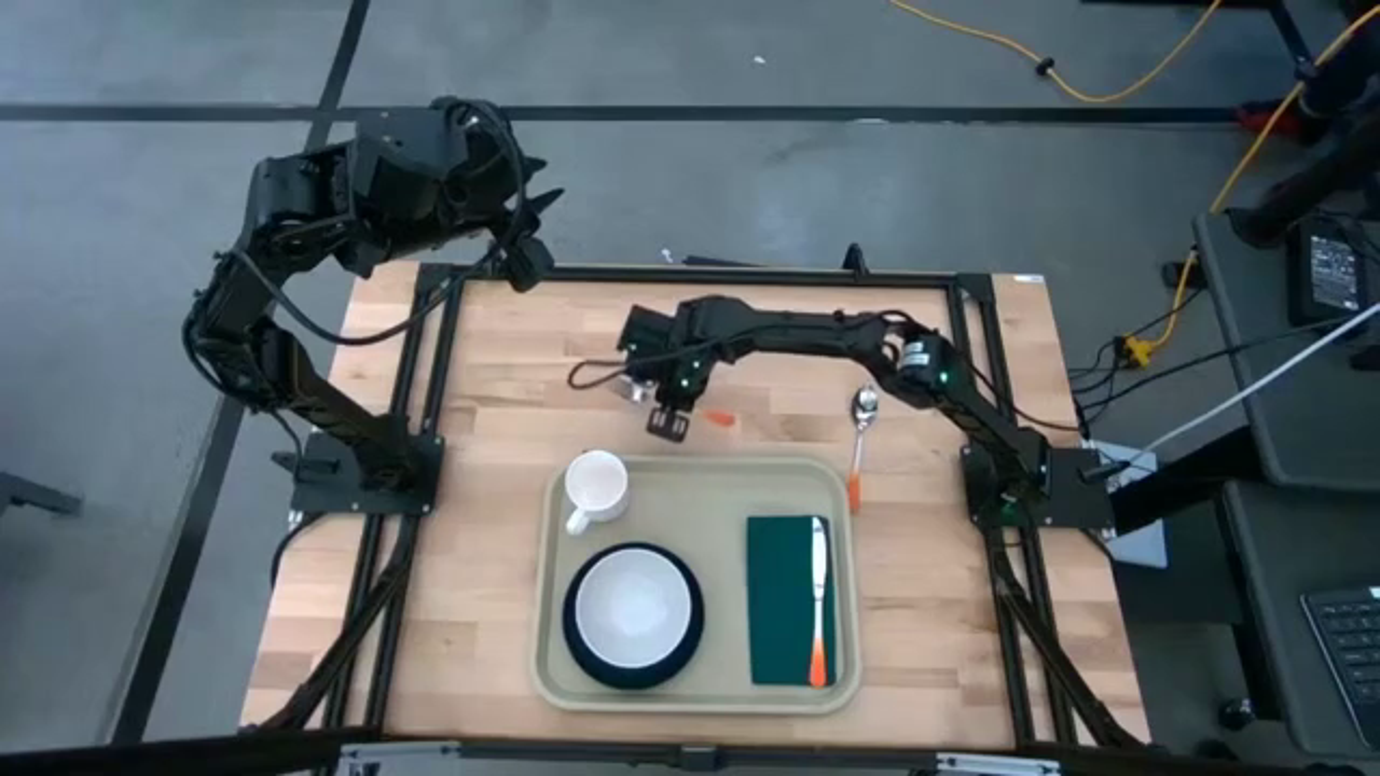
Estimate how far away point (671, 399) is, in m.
0.982
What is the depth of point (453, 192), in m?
0.580
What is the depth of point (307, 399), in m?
0.724
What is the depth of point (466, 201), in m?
0.578
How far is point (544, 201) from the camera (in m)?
0.661
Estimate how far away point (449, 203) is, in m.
0.574
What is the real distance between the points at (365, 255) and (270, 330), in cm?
22.9
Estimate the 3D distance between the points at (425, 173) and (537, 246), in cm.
13.9
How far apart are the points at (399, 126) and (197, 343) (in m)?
0.295
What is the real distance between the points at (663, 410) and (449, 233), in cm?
43.4
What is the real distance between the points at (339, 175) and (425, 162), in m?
0.080
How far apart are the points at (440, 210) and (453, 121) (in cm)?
7.1
